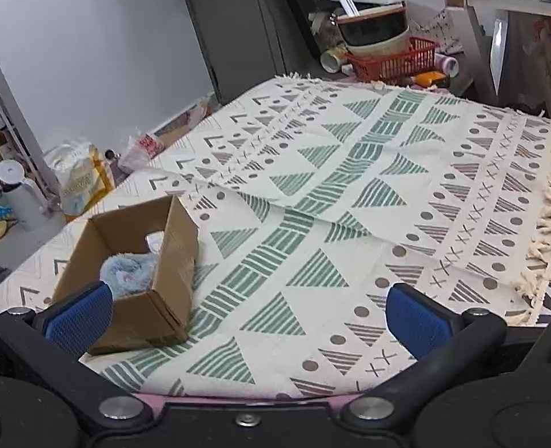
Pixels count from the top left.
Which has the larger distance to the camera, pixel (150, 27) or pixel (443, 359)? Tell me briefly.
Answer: pixel (150, 27)
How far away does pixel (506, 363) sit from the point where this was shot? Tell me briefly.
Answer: It's 8.1 cm away.
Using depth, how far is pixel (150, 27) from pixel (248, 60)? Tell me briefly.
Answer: About 45.4 cm.
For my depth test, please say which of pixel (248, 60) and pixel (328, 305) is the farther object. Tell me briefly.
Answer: Pixel (248, 60) lies farther out.
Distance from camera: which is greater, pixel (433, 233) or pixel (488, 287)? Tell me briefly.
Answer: Pixel (433, 233) lies farther out.
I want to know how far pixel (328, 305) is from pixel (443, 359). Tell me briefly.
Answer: 41.6 cm or so.
